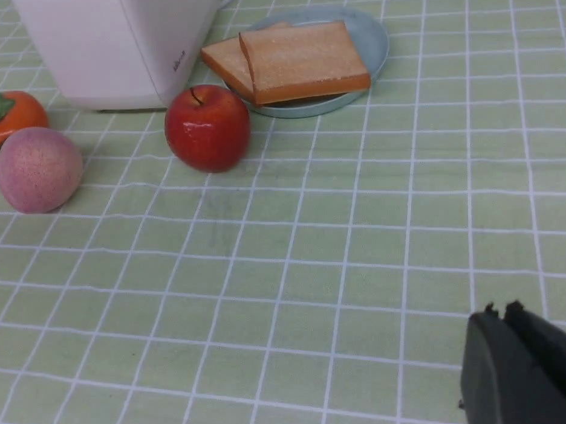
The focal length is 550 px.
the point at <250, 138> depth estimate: 530 mm
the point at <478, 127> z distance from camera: 512 mm
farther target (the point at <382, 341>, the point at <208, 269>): the point at <208, 269>
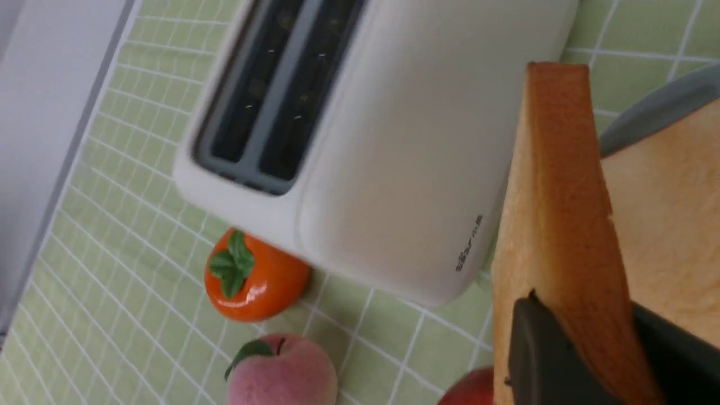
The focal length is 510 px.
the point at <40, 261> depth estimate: 814 mm
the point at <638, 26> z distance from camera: 317 mm
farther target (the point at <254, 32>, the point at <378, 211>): the point at <254, 32>
